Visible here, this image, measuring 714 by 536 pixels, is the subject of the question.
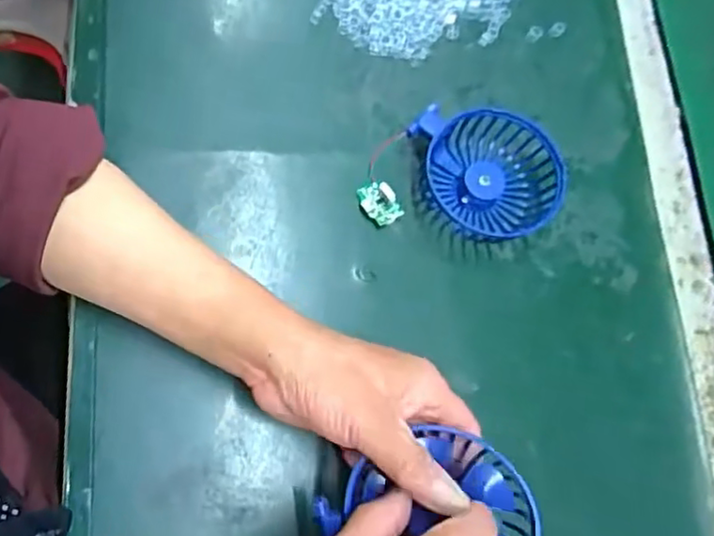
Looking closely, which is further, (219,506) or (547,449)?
(547,449)

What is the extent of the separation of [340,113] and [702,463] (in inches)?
12.63

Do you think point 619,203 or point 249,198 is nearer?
point 249,198

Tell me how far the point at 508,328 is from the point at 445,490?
0.149 meters

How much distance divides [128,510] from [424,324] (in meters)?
0.222

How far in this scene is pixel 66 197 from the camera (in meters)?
0.337

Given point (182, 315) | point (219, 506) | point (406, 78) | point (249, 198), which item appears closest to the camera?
point (182, 315)

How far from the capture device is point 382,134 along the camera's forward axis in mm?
463

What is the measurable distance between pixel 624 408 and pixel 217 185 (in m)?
0.302

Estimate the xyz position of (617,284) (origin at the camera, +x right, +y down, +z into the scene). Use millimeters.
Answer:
(168, 11, 473)

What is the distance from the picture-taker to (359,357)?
0.325m

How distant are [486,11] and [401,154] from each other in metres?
0.138

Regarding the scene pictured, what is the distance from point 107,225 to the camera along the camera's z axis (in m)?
0.336

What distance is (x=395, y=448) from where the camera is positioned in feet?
1.033

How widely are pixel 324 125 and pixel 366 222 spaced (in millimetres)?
81

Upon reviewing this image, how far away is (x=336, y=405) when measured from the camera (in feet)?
1.038

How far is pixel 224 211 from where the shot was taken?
1.383 ft

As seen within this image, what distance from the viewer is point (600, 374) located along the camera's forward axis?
45.2 centimetres

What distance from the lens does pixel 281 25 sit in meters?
0.475

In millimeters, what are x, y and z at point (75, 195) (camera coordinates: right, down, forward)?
(-164, -43, 338)

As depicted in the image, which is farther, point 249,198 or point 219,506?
point 249,198

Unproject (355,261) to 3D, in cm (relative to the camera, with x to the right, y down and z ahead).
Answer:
(-0.4, -0.4, 43.3)

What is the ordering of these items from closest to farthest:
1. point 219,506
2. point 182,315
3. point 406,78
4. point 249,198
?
point 182,315 < point 219,506 < point 249,198 < point 406,78
